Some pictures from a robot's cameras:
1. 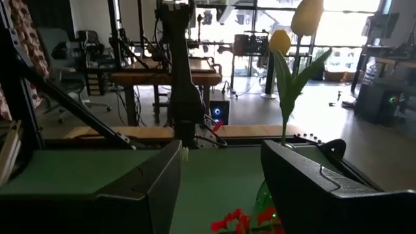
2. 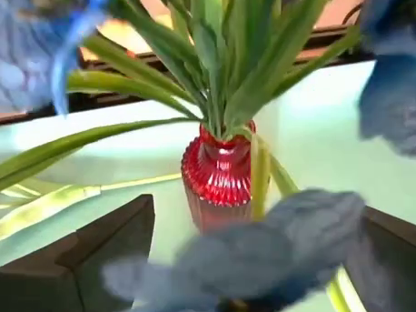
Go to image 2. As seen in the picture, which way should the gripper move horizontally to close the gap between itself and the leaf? Left.
